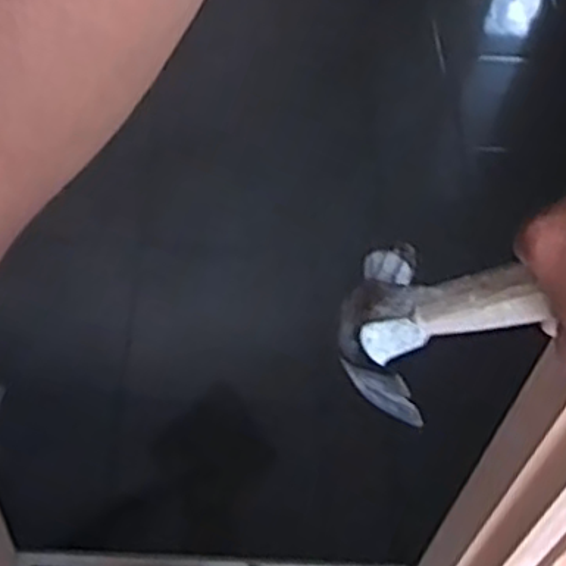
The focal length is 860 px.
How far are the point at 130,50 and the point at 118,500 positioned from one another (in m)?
1.944

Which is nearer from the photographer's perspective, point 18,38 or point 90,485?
point 18,38

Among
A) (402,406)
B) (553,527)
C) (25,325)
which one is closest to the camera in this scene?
(402,406)

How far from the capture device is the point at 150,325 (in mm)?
2205

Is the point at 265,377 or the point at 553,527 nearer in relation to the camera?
the point at 553,527

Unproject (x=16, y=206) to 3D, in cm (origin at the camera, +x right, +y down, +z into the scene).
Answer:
(-9.0, -2.6, 28.4)

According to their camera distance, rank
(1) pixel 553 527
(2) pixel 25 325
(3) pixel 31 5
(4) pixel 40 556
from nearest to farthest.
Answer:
(3) pixel 31 5 → (1) pixel 553 527 → (4) pixel 40 556 → (2) pixel 25 325

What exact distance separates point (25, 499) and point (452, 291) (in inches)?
74.81

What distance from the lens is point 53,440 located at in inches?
84.35

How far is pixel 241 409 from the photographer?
2113 millimetres

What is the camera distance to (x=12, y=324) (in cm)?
130.3

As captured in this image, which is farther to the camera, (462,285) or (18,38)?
(462,285)

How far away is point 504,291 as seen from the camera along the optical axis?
39.6cm

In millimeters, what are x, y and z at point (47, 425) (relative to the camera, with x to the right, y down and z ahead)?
(-589, 356, 2151)

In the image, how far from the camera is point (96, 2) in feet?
0.796

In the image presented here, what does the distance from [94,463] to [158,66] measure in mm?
1958

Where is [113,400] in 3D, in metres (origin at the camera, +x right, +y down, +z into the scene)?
(-0.429, 0.297, 2.178)

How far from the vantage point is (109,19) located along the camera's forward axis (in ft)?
0.814

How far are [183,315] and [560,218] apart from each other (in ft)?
6.242

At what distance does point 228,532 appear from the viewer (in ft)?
6.665

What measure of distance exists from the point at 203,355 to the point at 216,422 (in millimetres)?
169

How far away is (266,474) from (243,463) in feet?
0.201

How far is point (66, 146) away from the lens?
27.4 centimetres
